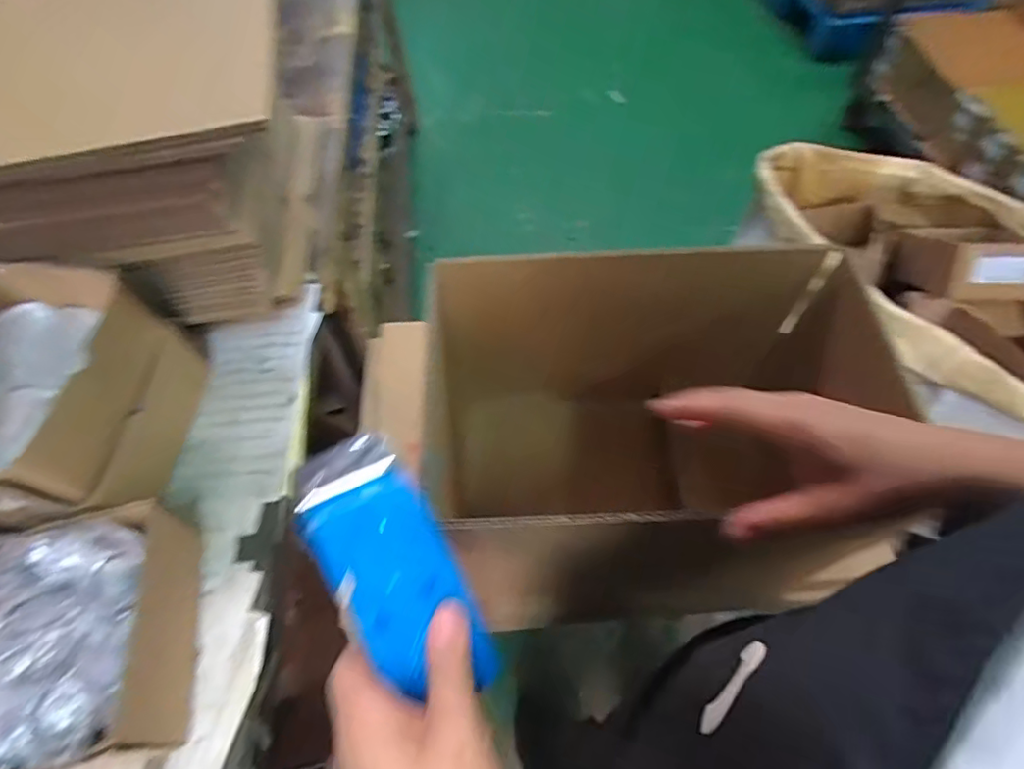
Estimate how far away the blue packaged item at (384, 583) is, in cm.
30.0
